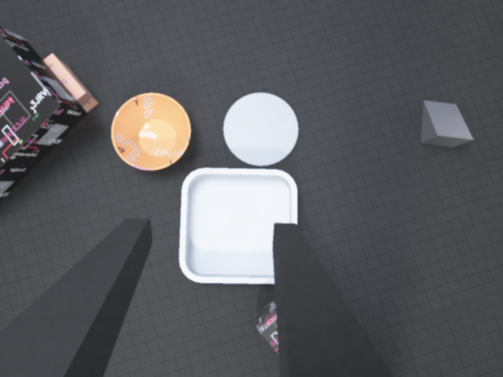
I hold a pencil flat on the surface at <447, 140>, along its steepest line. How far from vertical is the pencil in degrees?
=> 1
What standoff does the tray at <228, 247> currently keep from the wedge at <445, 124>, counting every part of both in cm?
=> 18
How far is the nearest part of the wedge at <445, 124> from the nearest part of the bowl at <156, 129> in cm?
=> 29
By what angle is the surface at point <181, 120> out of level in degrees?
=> 58
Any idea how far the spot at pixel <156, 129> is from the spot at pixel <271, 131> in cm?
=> 15
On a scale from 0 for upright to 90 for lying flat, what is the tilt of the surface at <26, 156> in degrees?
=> 0
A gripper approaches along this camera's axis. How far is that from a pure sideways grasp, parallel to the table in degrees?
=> 84
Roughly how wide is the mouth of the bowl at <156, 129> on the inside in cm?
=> 9
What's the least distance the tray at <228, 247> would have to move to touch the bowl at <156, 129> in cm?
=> 2
